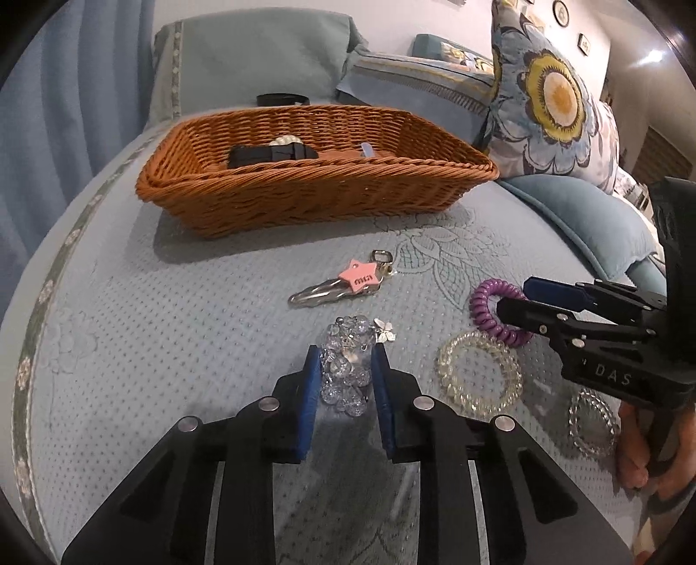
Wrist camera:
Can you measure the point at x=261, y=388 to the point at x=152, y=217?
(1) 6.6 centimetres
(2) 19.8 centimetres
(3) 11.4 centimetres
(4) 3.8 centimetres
2
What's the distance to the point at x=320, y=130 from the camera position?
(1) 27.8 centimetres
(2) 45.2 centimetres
1
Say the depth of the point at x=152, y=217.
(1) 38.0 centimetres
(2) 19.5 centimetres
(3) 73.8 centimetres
2
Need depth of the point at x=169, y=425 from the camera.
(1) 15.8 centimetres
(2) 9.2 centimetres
2
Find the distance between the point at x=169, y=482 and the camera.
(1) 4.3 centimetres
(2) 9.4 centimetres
1
